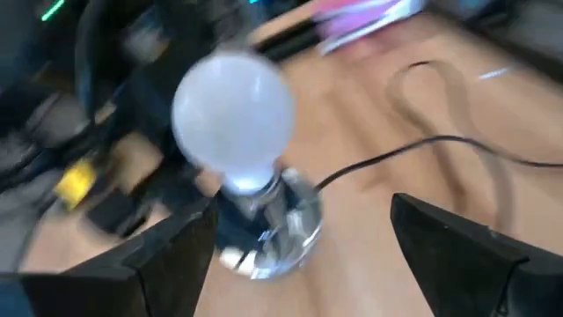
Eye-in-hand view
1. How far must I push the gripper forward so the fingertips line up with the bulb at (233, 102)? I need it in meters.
0.032 m
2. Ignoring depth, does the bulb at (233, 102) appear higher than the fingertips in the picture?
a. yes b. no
a. yes
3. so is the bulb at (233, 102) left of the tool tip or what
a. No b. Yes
b. Yes
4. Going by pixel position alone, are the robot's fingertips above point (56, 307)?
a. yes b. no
a. yes
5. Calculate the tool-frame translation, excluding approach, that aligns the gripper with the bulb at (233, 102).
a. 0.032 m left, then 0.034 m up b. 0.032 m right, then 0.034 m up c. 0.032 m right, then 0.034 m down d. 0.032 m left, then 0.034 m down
a. 0.032 m left, then 0.034 m up
